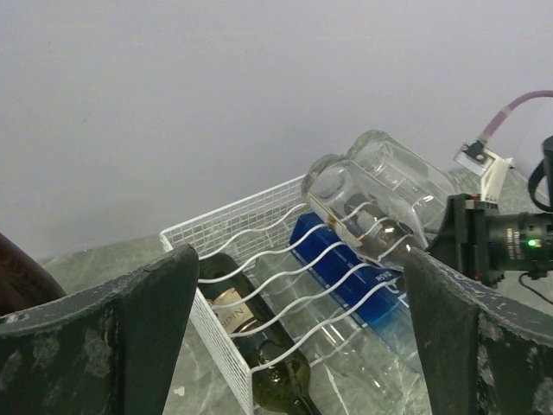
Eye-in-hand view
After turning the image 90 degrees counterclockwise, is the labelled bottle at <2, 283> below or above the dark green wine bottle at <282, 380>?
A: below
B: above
A
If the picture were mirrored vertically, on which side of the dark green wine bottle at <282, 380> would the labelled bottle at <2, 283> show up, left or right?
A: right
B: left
B
